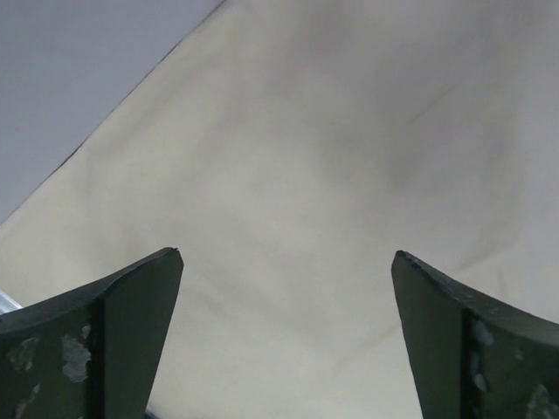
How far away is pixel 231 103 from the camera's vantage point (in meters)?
0.298

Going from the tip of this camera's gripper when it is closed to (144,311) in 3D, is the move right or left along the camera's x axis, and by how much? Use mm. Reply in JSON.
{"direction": "left", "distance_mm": 44}

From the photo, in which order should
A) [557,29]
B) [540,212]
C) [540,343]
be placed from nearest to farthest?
[540,343] < [557,29] < [540,212]

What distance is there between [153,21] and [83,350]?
25.5 cm

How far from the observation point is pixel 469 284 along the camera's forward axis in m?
0.335

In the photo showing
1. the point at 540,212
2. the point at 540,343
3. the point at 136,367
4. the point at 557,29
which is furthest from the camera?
the point at 540,212

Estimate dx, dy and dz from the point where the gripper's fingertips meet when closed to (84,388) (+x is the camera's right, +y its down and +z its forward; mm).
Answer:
(-47, 22, -62)

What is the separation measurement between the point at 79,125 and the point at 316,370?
0.298m

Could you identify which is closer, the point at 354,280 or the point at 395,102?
the point at 395,102

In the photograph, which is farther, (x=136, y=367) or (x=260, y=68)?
(x=260, y=68)

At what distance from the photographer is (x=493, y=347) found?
0.070m

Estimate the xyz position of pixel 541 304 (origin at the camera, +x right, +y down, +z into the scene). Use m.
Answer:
(0.249, 0.090, 0.339)

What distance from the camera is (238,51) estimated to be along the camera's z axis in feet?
0.944

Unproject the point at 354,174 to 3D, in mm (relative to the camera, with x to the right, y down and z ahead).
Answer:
(62, -29, 310)

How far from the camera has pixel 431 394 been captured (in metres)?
0.103

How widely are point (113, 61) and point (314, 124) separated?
0.505 feet

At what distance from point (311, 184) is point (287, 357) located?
169 mm

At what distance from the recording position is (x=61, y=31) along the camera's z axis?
0.244 metres

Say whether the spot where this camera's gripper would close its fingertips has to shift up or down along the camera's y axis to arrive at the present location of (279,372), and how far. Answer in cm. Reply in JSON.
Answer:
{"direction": "down", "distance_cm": 13.9}

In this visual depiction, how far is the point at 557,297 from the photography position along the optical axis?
337mm

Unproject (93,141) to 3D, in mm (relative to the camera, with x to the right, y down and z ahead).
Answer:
(-149, -54, 309)

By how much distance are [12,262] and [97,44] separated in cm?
20.8

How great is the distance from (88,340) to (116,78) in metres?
0.247

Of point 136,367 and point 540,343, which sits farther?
point 136,367

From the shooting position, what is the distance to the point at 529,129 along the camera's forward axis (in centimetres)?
29.8

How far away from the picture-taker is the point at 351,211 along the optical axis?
1.046ft

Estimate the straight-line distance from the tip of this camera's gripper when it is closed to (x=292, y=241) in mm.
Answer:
178
